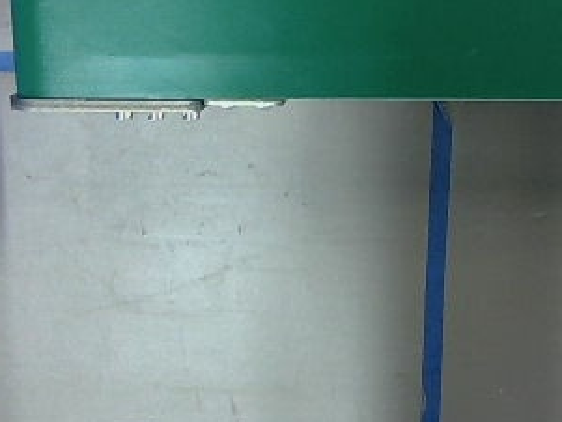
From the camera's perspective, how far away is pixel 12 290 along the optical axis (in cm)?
46.8

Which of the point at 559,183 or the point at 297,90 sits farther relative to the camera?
the point at 559,183

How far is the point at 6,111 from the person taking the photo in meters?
0.443

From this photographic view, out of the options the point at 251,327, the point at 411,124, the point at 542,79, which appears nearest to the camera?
the point at 542,79

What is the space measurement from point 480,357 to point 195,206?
169 millimetres

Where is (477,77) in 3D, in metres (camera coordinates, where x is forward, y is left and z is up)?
(0.352, -0.081, 0.055)

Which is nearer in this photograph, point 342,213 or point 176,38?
point 176,38

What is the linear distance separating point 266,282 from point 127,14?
0.164 m

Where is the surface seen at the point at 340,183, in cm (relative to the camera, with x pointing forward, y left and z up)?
(43.9, -3.0, 1.4)

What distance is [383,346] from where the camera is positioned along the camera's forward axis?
0.460 m

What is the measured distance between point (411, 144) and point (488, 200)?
1.93 inches

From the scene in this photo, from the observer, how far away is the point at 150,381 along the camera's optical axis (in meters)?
0.475

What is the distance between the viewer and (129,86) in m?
0.364

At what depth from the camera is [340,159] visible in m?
0.436

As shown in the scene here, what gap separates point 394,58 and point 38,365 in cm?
25.7

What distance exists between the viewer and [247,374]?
0.470 metres

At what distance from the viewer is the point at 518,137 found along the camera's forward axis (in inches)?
16.77

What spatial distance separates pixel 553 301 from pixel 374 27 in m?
0.187

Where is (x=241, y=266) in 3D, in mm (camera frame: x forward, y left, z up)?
(455, 20, -28)

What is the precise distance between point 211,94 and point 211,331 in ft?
0.498

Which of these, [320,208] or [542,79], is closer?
[542,79]

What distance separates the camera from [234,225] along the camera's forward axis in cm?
44.9

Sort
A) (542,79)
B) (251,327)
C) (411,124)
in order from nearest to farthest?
(542,79) → (411,124) → (251,327)
